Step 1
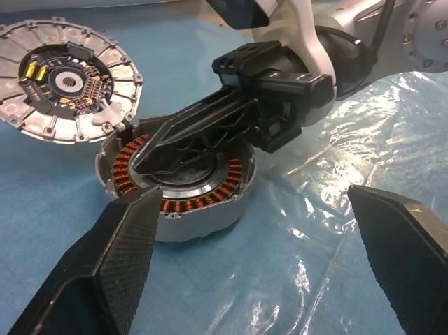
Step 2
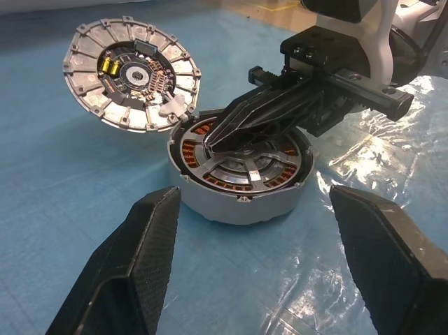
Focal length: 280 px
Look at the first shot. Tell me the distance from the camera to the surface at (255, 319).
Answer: It's roughly 14.3 centimetres from the lens.
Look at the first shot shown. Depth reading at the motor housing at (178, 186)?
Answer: The camera is 15.7 centimetres from the motor housing at (178, 186).
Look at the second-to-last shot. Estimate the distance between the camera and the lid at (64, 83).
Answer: Maybe 17.7 centimetres.
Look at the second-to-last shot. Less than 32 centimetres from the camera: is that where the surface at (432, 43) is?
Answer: yes
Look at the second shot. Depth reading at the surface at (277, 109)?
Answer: Roughly 16.5 centimetres.
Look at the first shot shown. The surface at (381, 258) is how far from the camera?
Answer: 8.2 centimetres from the camera.
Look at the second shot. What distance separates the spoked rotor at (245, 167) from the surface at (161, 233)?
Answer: The distance is about 9.7 centimetres.
